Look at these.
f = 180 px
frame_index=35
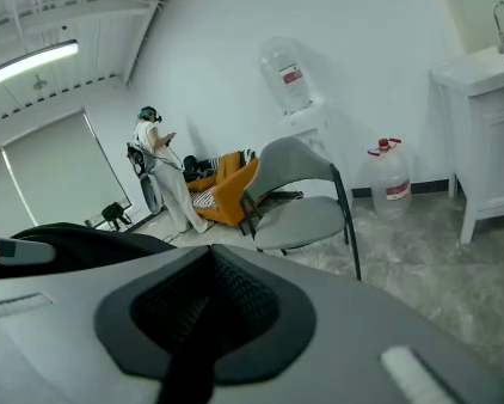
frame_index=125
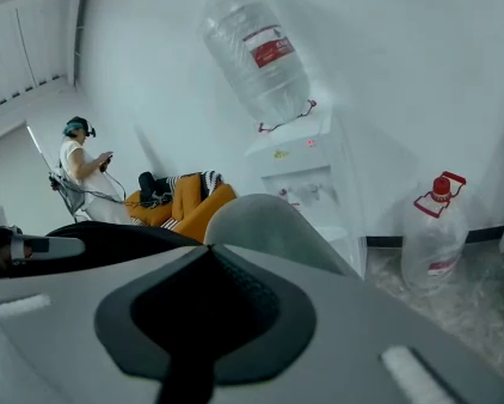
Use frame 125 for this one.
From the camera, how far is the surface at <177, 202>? I'd say 1.38 meters.
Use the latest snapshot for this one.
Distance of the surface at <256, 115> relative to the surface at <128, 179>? Looks like 2.64 meters.
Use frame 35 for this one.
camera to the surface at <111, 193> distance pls Approximately 2.71 meters.
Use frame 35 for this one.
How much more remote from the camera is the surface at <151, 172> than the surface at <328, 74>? Estimated 0.65 meters.
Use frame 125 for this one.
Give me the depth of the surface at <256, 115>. 0.58 meters or so.
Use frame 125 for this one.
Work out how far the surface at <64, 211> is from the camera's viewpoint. 1.94 meters, roughly.
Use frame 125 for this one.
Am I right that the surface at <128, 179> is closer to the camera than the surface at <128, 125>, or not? no
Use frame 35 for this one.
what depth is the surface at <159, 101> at 2.28 meters.
